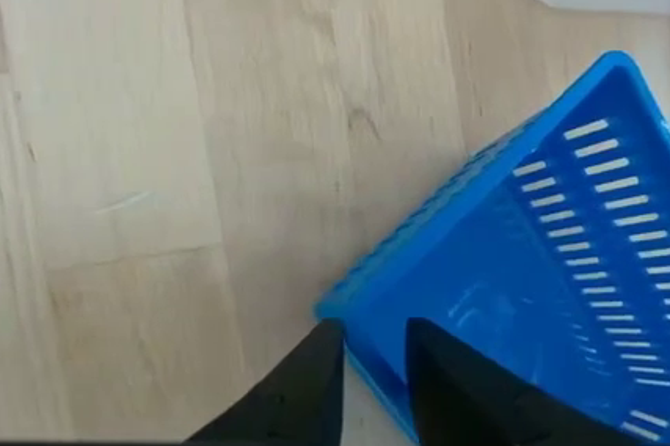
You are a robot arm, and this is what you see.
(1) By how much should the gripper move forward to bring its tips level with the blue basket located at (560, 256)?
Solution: Still 0.080 m.
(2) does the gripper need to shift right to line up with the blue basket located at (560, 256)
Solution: Yes
